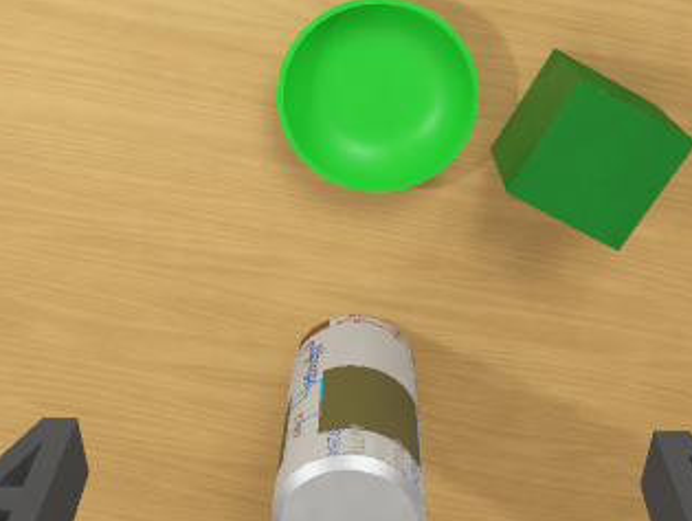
From the camera's viewpoint, the closer of point 53,174 and the block at 587,150 is the block at 587,150.
In this image, the depth of the can at 350,451 is roughly 374 mm.
From the viewpoint of this photo, the bowl at 378,95 is 420 mm away.
